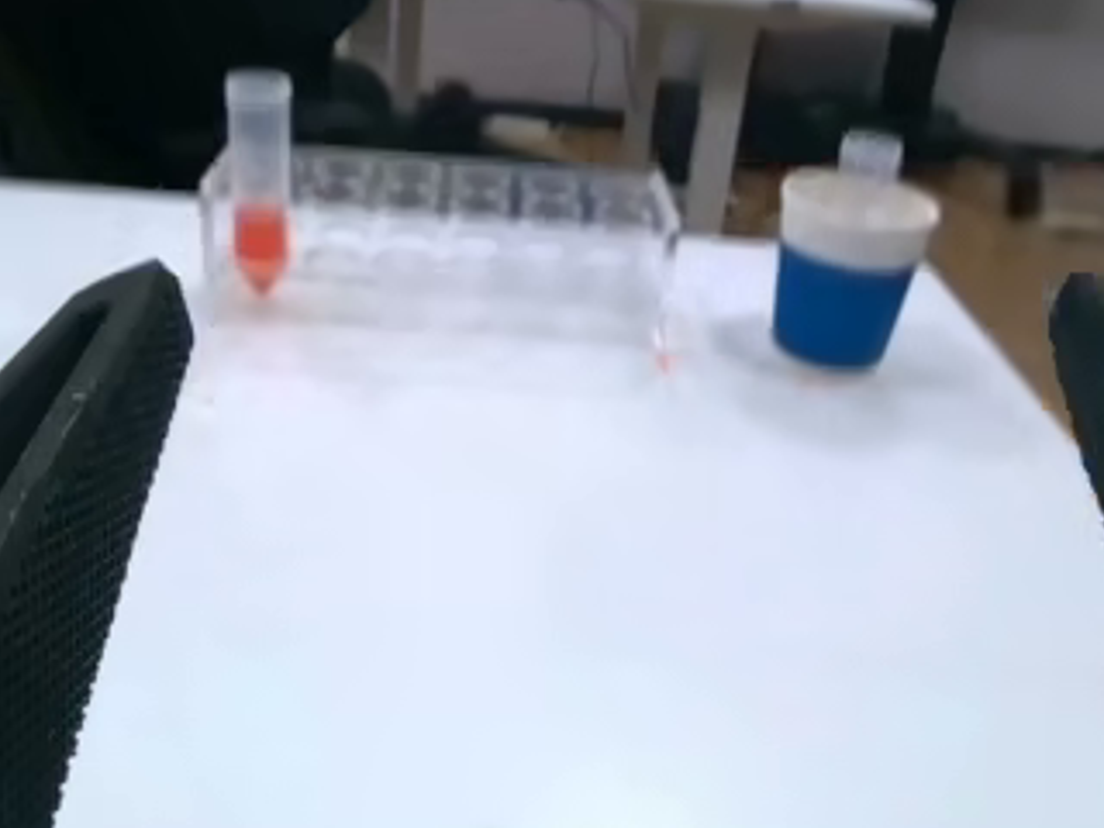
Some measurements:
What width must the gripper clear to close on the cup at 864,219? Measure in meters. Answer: 0.063
